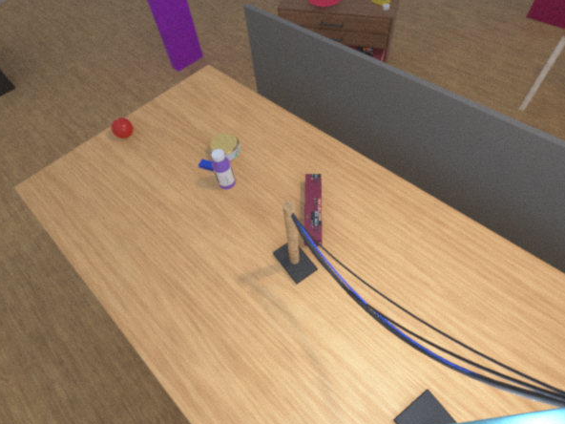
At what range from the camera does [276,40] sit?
1229mm

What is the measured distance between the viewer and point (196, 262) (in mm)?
819

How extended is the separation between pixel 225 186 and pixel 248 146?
6.33 inches

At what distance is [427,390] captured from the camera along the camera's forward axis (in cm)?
62.7

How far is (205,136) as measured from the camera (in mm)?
1049

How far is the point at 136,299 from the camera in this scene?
779 mm

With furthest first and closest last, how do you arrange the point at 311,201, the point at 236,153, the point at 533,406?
the point at 236,153, the point at 311,201, the point at 533,406

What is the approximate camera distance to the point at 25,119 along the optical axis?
231.4 cm

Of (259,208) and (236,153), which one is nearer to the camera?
(259,208)

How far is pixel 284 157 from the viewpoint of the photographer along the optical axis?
3.211 ft

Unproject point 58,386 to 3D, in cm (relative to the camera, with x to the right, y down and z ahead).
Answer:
(-88.4, 68.7, 138.0)

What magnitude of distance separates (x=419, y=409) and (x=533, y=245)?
2.219ft

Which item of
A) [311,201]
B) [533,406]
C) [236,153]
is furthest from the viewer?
[236,153]

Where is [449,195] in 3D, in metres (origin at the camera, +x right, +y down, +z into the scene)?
(0.532, -0.053, 1.117)

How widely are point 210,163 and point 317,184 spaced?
1.006 ft

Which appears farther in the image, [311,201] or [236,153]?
[236,153]

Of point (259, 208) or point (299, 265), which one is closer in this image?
point (299, 265)

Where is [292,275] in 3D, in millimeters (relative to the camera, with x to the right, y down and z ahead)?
(22, 139, 766)

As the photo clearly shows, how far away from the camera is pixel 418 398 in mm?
620

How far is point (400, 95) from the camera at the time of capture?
100.5 centimetres

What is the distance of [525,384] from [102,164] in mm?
1062

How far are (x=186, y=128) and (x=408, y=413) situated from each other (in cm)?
91.9

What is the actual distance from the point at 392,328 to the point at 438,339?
24.7 centimetres
